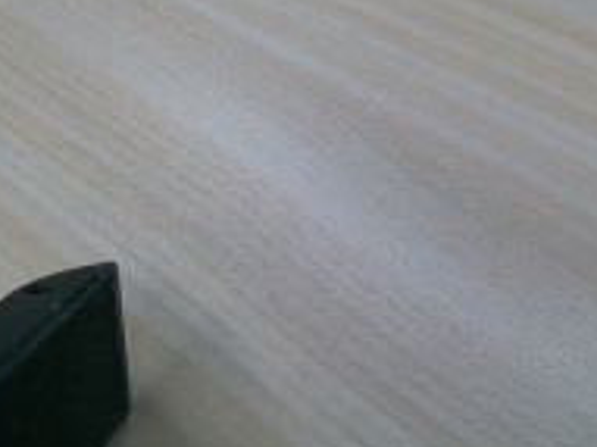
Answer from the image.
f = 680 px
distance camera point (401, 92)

Approximately 12.4 cm

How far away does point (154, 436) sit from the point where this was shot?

Approximately 9.8 cm

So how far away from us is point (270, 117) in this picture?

Approximately 12.4 cm

